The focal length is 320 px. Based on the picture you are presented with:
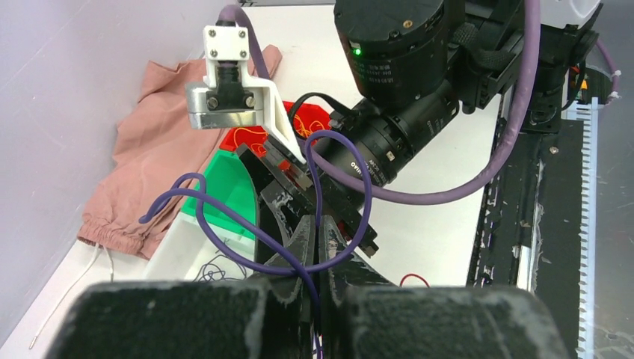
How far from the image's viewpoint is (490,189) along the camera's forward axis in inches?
18.58

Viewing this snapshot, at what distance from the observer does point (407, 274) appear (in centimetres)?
44.6

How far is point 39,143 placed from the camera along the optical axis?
1.889 feet

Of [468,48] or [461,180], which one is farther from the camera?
[461,180]

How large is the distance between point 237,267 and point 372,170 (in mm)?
378

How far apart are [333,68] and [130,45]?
0.44 m

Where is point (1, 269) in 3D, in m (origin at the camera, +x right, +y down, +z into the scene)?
(-0.558, 0.155, 0.557)

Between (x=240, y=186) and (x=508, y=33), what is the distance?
478mm

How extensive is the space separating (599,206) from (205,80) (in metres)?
0.50

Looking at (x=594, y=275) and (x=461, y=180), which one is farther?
(x=461, y=180)

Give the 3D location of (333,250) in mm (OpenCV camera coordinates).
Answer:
(4, 22, 100)

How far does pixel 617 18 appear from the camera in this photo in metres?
0.56

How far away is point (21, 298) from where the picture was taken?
588mm

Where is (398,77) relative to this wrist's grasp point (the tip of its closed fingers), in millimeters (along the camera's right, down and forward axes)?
(43, -74, 24)

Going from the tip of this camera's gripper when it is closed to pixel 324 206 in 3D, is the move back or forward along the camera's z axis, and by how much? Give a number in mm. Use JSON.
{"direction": "forward", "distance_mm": 43}

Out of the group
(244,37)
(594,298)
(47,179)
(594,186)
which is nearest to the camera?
(244,37)

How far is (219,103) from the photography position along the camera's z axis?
0.17 meters

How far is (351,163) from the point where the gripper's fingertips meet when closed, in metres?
0.07

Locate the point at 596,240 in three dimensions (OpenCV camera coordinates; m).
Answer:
(0.346, 0.076, 0.403)

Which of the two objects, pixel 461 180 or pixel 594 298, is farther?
pixel 461 180

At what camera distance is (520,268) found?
16.18 inches

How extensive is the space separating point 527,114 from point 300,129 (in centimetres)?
37.2

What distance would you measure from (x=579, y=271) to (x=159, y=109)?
784 mm

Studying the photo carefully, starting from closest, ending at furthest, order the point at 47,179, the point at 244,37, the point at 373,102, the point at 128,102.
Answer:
the point at 244,37
the point at 373,102
the point at 47,179
the point at 128,102

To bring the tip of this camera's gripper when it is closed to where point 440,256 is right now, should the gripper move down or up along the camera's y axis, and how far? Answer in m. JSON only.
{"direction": "down", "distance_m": 0.086}

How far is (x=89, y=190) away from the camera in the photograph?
66.7cm

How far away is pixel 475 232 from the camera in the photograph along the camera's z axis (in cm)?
44.9
